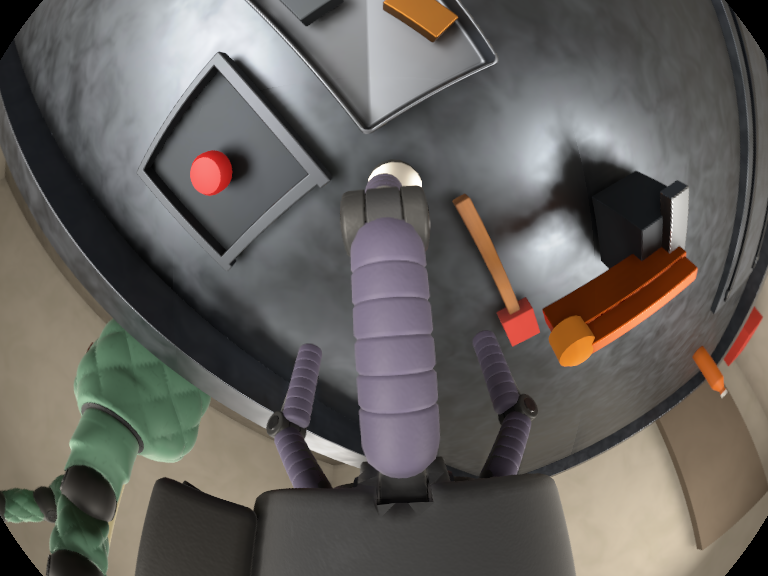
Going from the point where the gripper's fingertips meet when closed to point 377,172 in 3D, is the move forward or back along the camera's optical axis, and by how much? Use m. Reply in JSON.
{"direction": "forward", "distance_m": 0.114}

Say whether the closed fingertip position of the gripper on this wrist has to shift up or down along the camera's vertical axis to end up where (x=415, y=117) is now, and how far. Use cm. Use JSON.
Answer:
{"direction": "up", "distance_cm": 17.8}

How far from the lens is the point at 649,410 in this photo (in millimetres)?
930

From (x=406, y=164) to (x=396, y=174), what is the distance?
0.015 meters

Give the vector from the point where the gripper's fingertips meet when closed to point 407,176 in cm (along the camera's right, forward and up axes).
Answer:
(1.8, 11.4, 11.7)

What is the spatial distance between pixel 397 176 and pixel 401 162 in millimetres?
15

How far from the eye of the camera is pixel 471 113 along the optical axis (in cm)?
22.3

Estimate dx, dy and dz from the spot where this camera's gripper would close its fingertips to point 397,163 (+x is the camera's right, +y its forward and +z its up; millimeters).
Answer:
(8, 109, 129)

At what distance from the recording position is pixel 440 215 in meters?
0.294

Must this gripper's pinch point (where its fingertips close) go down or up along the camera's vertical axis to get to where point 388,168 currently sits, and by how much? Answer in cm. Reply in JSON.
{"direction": "up", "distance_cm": 12.4}

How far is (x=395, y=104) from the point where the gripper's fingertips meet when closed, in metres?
0.204

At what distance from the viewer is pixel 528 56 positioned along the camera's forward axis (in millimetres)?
176

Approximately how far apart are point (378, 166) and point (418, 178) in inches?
1.63

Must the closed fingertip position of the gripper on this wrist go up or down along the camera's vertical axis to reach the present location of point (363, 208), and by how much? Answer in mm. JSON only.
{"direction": "up", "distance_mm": 23}

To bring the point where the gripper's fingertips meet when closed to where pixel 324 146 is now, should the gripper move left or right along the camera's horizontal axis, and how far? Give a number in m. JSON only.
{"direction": "left", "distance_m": 0.066}

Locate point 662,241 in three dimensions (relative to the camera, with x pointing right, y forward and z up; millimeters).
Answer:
(328, 191, 55)

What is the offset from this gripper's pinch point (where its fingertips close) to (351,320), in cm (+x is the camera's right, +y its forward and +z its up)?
(-5.2, 25.8, -3.9)

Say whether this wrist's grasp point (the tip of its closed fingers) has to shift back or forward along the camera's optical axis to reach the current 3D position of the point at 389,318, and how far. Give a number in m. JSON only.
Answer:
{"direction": "back", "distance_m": 0.092}

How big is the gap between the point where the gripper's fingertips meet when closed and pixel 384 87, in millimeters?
213

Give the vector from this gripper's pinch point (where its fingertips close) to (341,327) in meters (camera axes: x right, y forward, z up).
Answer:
(-0.069, 0.266, -0.051)
